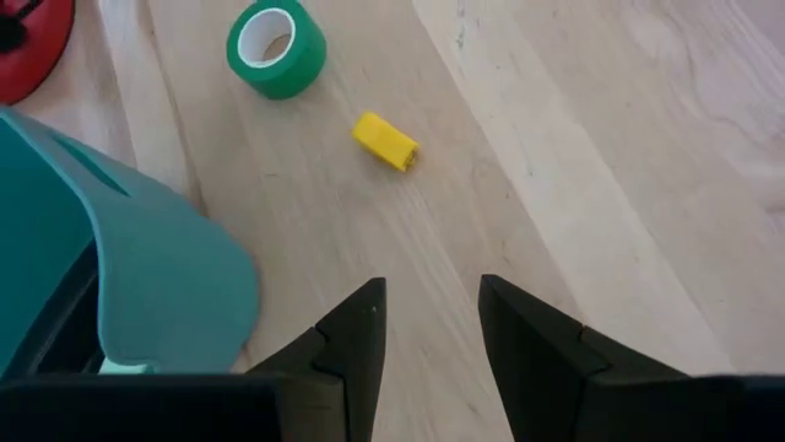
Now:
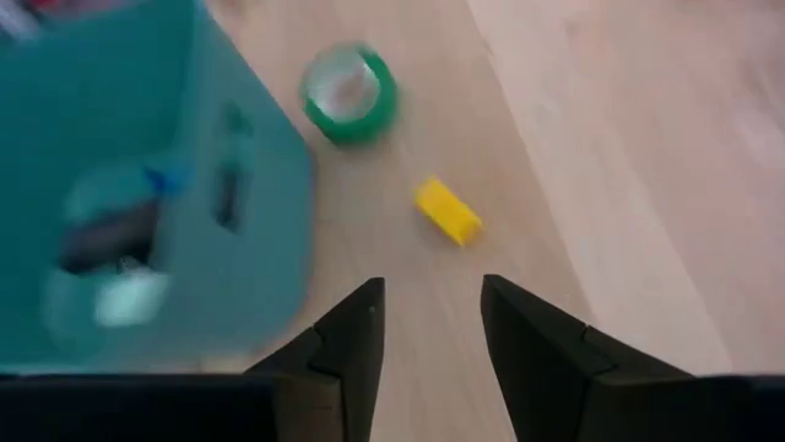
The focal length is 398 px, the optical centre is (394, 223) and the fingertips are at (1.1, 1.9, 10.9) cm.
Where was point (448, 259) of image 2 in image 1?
[393, 188]
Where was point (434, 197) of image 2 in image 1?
[372, 130]
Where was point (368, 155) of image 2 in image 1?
[303, 103]
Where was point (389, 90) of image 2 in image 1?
[313, 34]
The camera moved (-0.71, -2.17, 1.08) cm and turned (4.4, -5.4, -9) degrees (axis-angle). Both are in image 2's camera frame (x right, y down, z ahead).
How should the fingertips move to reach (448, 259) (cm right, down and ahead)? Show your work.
Match in image 1: (393, 188)
Lens distortion: small
With the camera's turn undone = (393, 188) rotated by (-4.4, 5.4, 9) degrees = (434, 222)
Disparity in y = 222 - 259 = -37 px
Pixels from centre = 222 - 223 = -1 px
Depth = (focal length * move down - pixels from centre * move ahead) / disparity = (398 * (-2.17) - (-1) * 1.08) / (-37) = (-863.66 - (-1.08)) / (-37) = -862.58 / (-37) = 23.3 cm
Right of the camera = (x - centre x) * depth / focal length = (448 - 394) * 23.3 / 398 = 3.2 cm
Down from the camera = (y - centre y) * depth / focal length = (259 - 223) * 23.3 / 398 = 2.1 cm
Offset = (right, down, depth) - fingertips = (3.2, 2.1, 23.3) - (1.1, 1.9, 10.9) = (2.1, 0.2, 12.4) cm
Between the fingers? no
